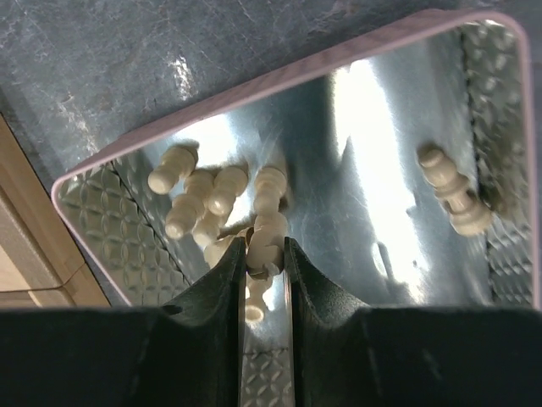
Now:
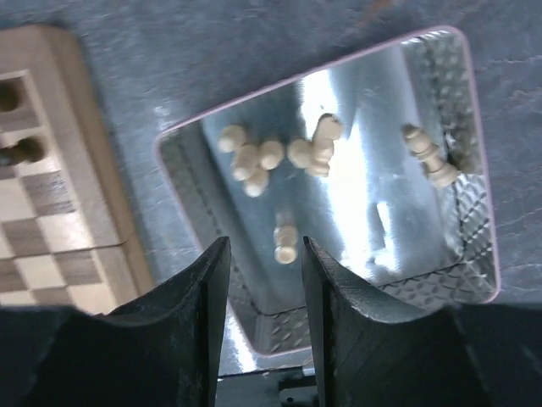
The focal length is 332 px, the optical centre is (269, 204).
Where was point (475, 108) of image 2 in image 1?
[530, 151]
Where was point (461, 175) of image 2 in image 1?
[496, 220]
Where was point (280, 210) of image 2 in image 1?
hidden
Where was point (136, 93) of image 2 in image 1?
[51, 104]
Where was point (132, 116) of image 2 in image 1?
[53, 133]
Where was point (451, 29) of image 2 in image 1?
[502, 18]
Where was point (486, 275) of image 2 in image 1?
hidden
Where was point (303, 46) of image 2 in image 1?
[267, 33]
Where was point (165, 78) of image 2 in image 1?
[83, 84]
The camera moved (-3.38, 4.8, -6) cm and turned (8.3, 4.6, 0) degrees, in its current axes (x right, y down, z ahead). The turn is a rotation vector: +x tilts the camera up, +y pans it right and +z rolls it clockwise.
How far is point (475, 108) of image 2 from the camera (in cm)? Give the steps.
Same point in image 1: (530, 151)
Lens distortion: small
With the camera's turn undone = (530, 151) rotated by (-8.3, -4.6, 0) degrees = (487, 201)
Parallax in y = 201 − 108 = 93 px
Pixels from centre = 201 − 204 = -3 px
Depth = (focal length × move down − pixels from centre × move ahead) / parallax = (332 × 4.8 − (-3) × (-6)) / 93 = (1593.6 − 18) / 93 = 1575.6 / 93 = 16.9 cm
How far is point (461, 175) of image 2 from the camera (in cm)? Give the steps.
Same point in image 1: (496, 220)
Lens distortion: small
With the camera's turn undone = (496, 220) rotated by (-8.3, -4.6, 0) degrees = (462, 267)
Parallax in y = 267 − 175 = 92 px
Pixels from centre = 267 − 204 = 63 px
Depth = (focal length × move down − pixels from centre × move ahead) / parallax = (332 × 4.8 − 63 × (-6)) / 92 = (1593.6 − (-378)) / 92 = 1971.6 / 92 = 21.4 cm
